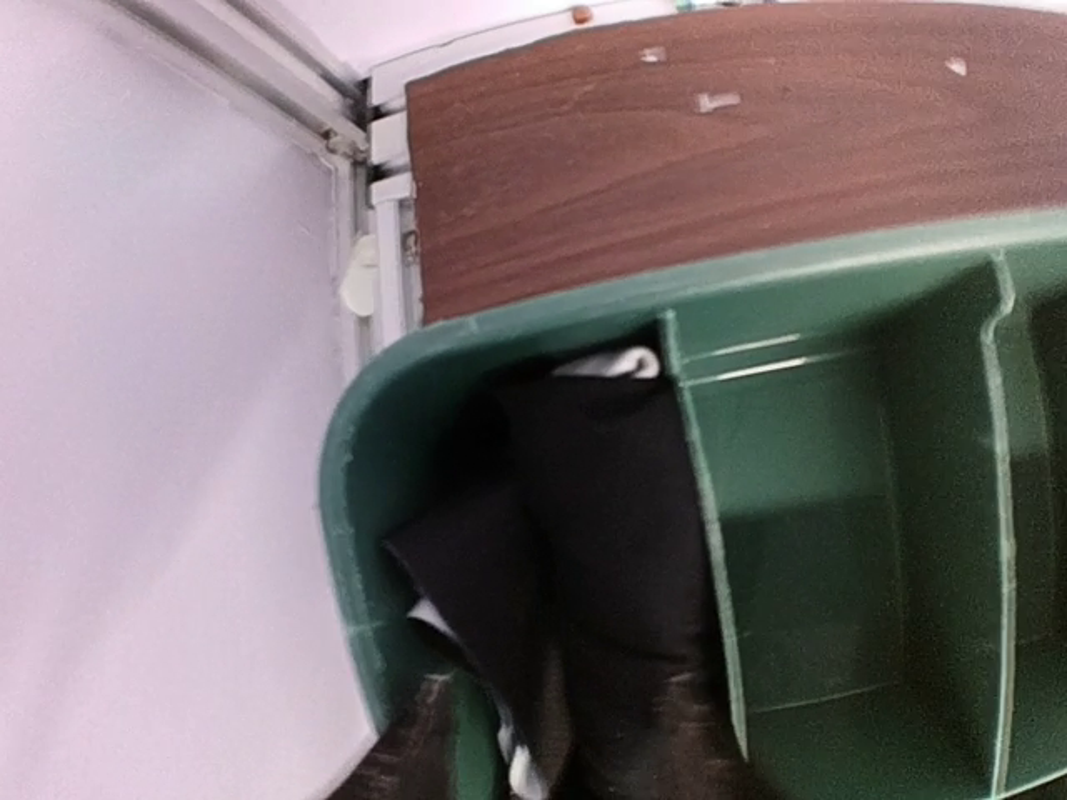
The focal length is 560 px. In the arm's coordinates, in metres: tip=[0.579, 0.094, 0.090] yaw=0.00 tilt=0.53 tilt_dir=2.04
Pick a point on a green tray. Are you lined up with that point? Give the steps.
Green tray: pixel (872, 382)
Spot straight below the gripper: (616, 598)
Gap right in the image ≈ 0.078 m
Gap up in the image ≈ 0.066 m
Image right, in the arm's axes = (cos(yaw), sin(yaw)) = (cos(0.00), sin(0.00)) = (1.000, 0.000)
Image up, in the arm's axes = (-sin(yaw), cos(yaw)) = (0.000, 1.000)
Move = gap right × image right + gap up × image up = 0.078 × (1.000, 0.000) + 0.066 × (0.000, 1.000) = (0.078, 0.066) m
Goal = tip + move = (0.579, 0.094) + (0.078, 0.066) = (0.657, 0.160) m
Distance to move = √(0.078² + 0.066²) = 0.102 m
Lined up (within 0.02 m)? 0.102 ≥ 0.02, so no
